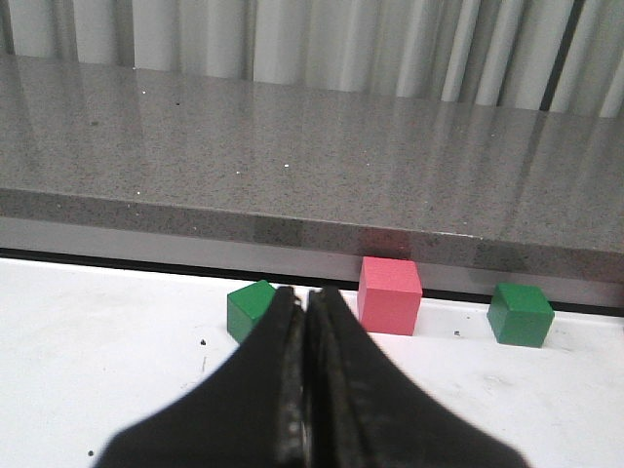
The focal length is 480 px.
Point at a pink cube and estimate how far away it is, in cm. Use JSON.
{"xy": [391, 292], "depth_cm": 50.1}
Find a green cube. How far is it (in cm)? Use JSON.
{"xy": [521, 314], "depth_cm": 51.1}
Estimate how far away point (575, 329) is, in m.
0.565
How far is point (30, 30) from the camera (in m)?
1.076
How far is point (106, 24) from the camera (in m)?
1.069
